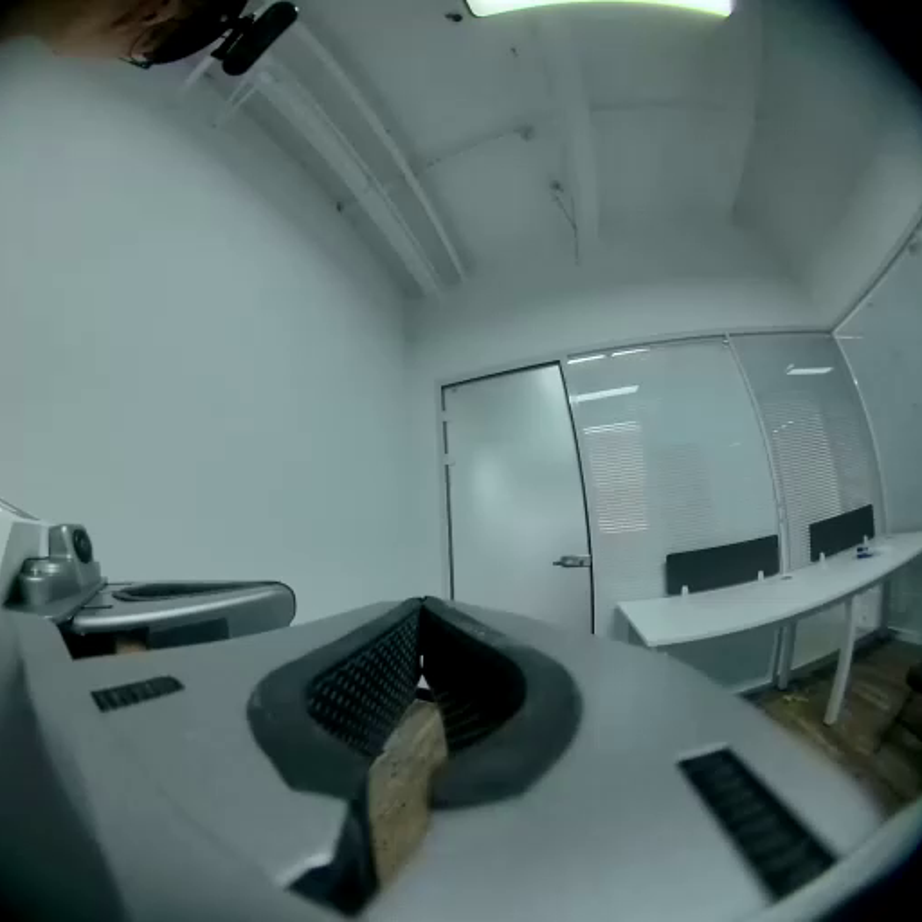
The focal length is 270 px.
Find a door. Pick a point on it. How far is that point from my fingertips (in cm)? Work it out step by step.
Where the fingertips would meet: pixel (409, 589), depth ≈ 10.7 cm
Door: pixel (512, 512), depth ≈ 164.0 cm
Ahead = object depth − fingertip depth = 164.0 − 10.7 = 153.3 cm
Right of the fingertips ≈ 54.8 cm
Down from the fingertips ≈ 26.4 cm
Straight-line distance = √(ahead² + right² + down²) = √(153.3² + 54.8² + 26.4²) = 164.9 cm
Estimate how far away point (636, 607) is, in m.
1.107
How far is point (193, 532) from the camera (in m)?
0.670
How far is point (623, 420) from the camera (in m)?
1.439
